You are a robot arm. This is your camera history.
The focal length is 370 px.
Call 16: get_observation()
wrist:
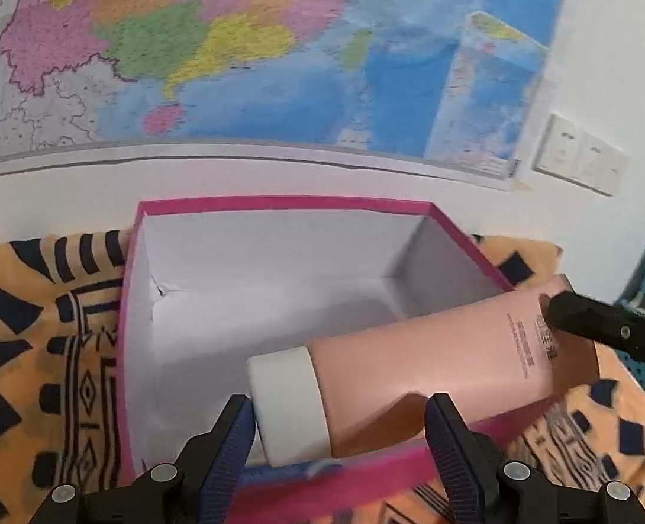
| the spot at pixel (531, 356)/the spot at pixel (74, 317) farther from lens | spot at pixel (74, 317) |
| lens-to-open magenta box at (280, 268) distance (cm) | 37 |
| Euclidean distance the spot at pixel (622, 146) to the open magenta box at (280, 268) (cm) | 59 |
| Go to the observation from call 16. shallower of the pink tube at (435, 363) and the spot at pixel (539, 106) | pink tube at (435, 363) |
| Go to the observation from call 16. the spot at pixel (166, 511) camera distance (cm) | 6 |
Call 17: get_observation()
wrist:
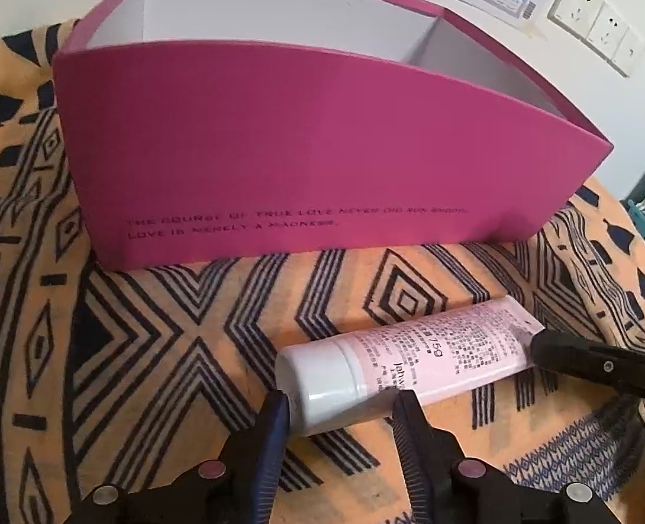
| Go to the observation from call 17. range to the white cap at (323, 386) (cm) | 11 |
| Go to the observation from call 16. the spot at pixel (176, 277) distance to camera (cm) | 33 |
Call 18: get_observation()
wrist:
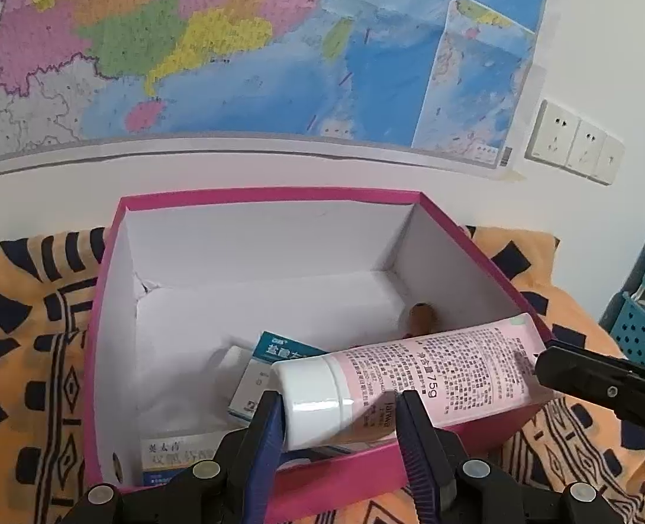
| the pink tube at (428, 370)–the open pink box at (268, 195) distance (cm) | 23 |
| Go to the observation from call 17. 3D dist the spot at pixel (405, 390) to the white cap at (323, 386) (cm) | 3 |
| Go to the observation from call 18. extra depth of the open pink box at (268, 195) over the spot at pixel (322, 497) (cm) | 15 |
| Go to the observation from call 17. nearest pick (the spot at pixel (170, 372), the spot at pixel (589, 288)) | spot at pixel (170, 372) |
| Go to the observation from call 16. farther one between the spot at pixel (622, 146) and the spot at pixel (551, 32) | spot at pixel (622, 146) |
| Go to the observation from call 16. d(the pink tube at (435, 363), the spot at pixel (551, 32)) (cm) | 45 |
